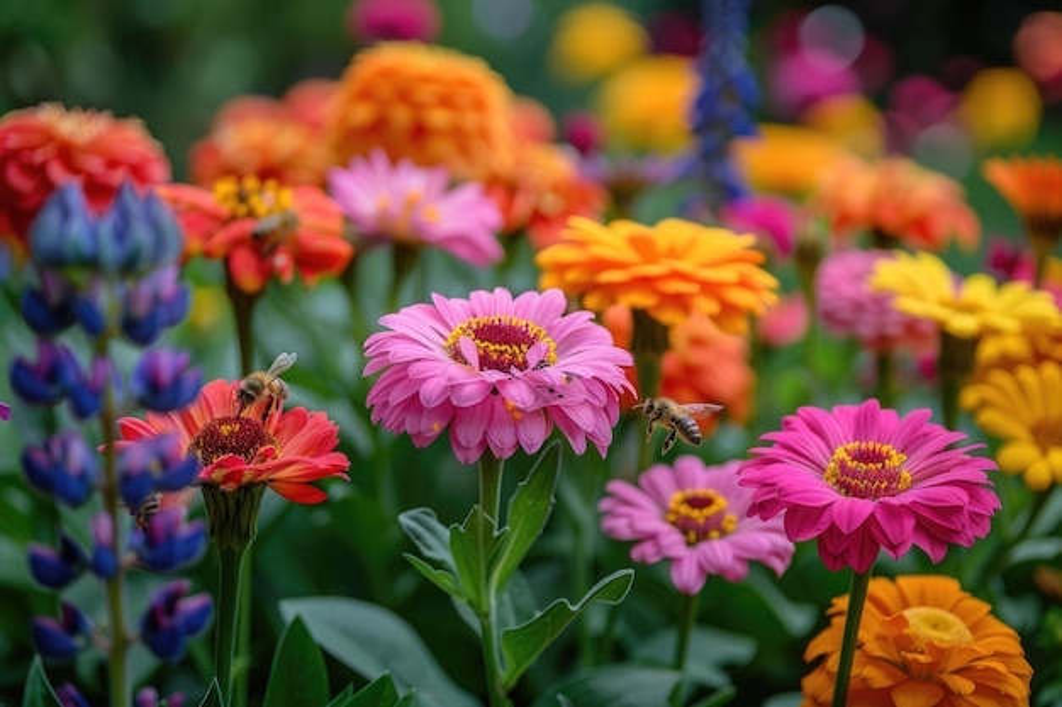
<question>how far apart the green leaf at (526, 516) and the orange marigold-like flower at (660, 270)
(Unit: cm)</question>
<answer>9.0cm.</answer>
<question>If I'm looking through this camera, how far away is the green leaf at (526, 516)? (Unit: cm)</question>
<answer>50.4cm.</answer>
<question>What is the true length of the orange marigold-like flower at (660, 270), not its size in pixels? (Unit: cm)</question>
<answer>7.4cm.</answer>
